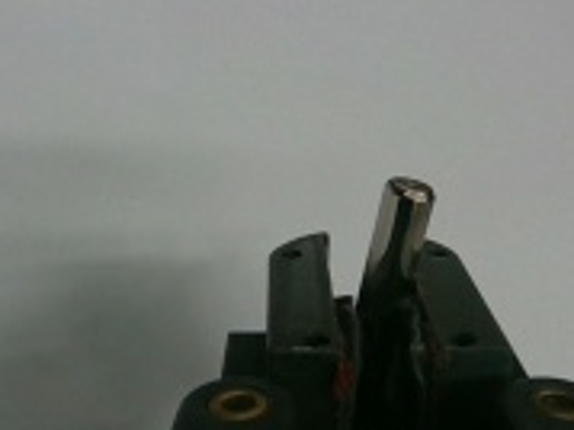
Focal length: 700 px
Point to a slim metal post, then give the depth in mm.
(399, 229), 87 millimeters
